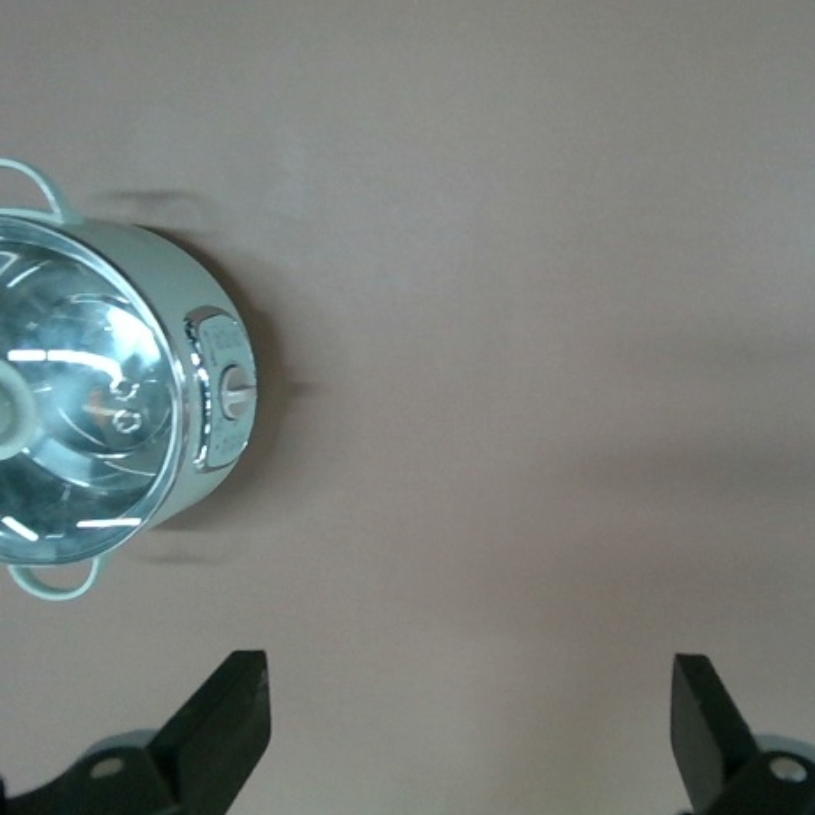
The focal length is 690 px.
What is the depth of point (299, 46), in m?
0.532
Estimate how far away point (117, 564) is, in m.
0.627
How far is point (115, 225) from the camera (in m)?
0.509
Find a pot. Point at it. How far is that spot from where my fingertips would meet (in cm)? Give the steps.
Where the fingertips would meet: pixel (469, 690), depth ≈ 16.4 cm
Pot: pixel (101, 363), depth ≈ 50.6 cm
Ahead = object depth - fingertip depth = 50.6 - 16.4 = 34.2 cm
Right of the fingertips ≈ -29.5 cm
Down from the fingertips ≈ -11.3 cm
Straight-line distance = √(ahead² + right² + down²) = √(34.2² + (-29.5)² + (-11.3)²) = 46.6 cm
